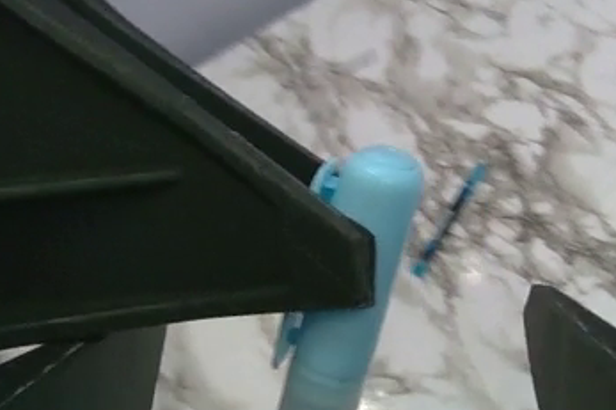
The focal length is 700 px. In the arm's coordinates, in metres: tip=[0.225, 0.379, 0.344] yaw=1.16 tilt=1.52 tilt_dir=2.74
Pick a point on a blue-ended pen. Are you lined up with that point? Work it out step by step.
Blue-ended pen: at (476, 178)
Spot straight below the gripper: (343, 305)
Gap right in the picture ≈ 0.062 m
Gap up in the picture ≈ 0.292 m
Picture right, in the arm's axes = (cos(yaw), sin(yaw)) = (cos(1.16), sin(1.16)) = (0.399, 0.917)
Picture up, in the arm's axes = (-sin(yaw), cos(yaw)) = (-0.917, 0.399)
Move = gap right × picture right + gap up × picture up = 0.062 × (0.399, 0.917) + 0.292 × (-0.917, 0.399) = (-0.243, 0.173) m
Target = tip + move = (0.225, 0.379) + (-0.243, 0.173) = (-0.018, 0.552) m
Length of the move = √((-0.243)² + 0.173²) = 0.298 m
Lined up (within 0.02 m)? 0.298 ≥ 0.02, so no
